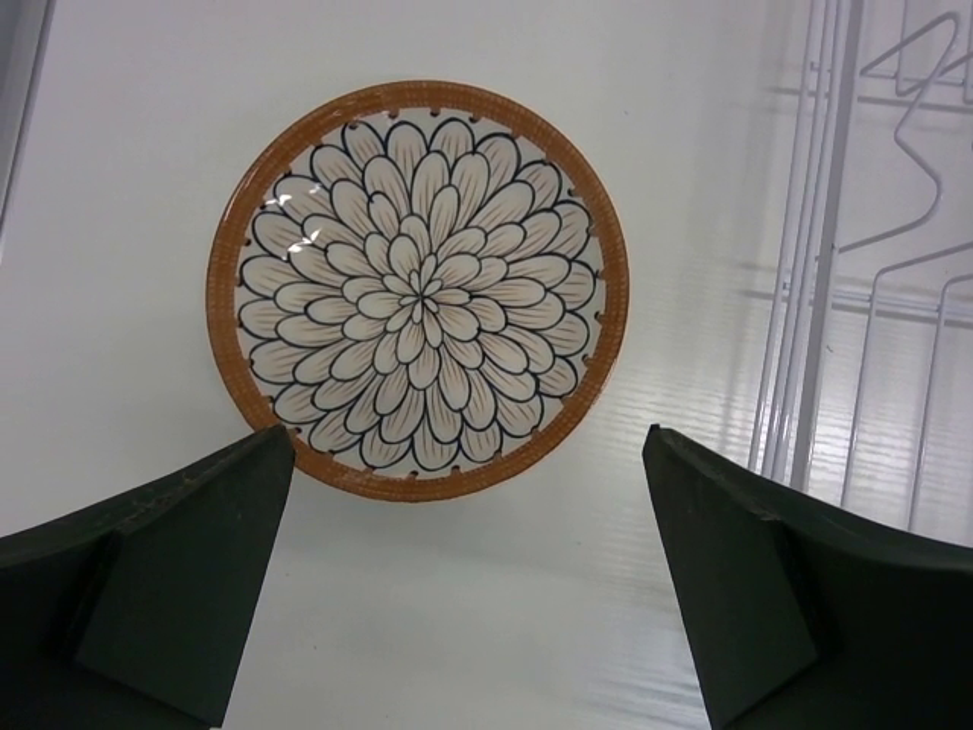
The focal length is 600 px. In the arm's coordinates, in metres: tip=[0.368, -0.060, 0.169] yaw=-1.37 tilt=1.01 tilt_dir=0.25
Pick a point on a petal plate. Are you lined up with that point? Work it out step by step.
Petal plate: pixel (418, 289)
Where the gripper would land, going straight down: (496, 442)
Offset right in the picture ~ -0.041 m
Offset up in the picture ~ 0.080 m
Picture right, in the arm's axes = (cos(yaw), sin(yaw)) = (cos(-1.37), sin(-1.37)) = (0.199, -0.980)
Picture up, in the arm's axes = (-sin(yaw), cos(yaw)) = (0.980, 0.199)
Move = offset right * picture right + offset up * picture up = -0.041 * (0.199, -0.980) + 0.080 * (0.980, 0.199) = (0.070, 0.056) m
Goal = tip + move = (0.368, -0.060) + (0.070, 0.056) = (0.438, -0.004) m
Length of the move = sqrt(0.070**2 + 0.056**2) = 0.090 m
Lined up (within 0.02 m)? 0.090 >= 0.02, so no
